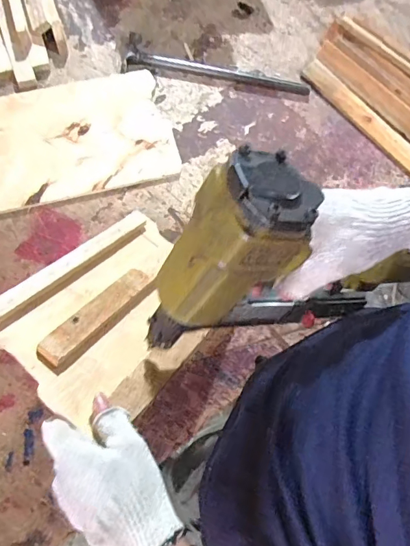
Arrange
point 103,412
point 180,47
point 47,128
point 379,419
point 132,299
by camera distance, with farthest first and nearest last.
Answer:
1. point 180,47
2. point 47,128
3. point 132,299
4. point 103,412
5. point 379,419

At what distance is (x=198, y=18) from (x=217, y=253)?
608 millimetres

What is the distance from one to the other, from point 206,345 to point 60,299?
204 millimetres

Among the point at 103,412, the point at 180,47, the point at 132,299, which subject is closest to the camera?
the point at 103,412

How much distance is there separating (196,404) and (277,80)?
0.511 meters

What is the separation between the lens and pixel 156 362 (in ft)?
1.566

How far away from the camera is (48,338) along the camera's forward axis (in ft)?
1.442

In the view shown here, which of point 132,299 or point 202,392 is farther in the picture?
point 202,392

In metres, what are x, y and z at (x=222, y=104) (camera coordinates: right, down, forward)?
(0.027, -0.264, 0.710)

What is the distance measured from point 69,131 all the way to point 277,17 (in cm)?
40.6

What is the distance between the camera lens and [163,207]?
64.7 centimetres

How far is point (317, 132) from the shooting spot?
0.707 meters

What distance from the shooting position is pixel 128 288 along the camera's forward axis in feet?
1.710

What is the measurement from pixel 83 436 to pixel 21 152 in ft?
1.401

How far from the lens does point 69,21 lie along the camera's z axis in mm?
722

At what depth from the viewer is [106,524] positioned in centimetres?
35.0

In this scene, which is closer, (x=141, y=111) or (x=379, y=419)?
(x=379, y=419)

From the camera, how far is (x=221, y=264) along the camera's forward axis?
30.6cm

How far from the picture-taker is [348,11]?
78.0 centimetres

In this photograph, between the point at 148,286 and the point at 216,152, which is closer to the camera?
the point at 148,286

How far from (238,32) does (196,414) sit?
60.7 centimetres

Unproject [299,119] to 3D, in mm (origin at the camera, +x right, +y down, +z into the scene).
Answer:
(147, -239, 713)

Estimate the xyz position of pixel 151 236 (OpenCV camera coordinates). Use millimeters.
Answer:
(-73, -50, 612)
